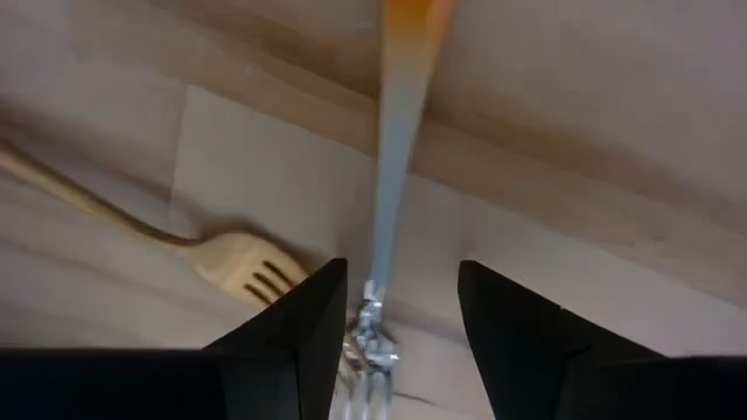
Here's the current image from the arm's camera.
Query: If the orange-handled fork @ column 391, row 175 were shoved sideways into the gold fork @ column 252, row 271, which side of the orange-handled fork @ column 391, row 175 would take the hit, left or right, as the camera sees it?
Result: Left
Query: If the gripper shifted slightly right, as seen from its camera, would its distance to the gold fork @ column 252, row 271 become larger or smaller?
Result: Larger
